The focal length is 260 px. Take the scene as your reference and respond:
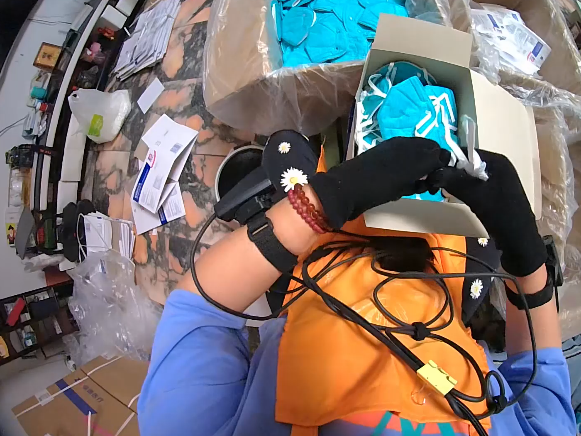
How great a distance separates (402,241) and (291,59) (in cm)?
49.5

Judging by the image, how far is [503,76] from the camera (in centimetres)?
33.5

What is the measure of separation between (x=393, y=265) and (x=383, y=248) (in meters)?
0.04

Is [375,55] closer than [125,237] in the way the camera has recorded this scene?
Yes

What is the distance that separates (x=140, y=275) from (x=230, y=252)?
4.041 feet

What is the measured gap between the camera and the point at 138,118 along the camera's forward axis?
116.1cm

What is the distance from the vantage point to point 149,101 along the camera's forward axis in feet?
3.69

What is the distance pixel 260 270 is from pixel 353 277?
161mm

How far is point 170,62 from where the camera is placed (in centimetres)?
110.2

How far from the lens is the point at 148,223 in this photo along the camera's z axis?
114.4 centimetres

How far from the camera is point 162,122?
1.07 metres

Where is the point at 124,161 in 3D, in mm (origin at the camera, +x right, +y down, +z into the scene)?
(-943, -307, 1187)

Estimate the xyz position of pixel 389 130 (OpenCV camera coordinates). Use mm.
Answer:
(166, -152, 396)

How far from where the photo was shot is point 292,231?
25.2cm

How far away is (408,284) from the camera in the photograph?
1.076 feet

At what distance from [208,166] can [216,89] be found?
0.59 m

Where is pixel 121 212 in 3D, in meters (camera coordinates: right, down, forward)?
(-0.966, -0.032, 1.216)

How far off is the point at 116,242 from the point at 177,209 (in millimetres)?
408

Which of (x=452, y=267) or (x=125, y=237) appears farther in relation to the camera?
(x=125, y=237)

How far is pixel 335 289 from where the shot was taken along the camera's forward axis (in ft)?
1.10
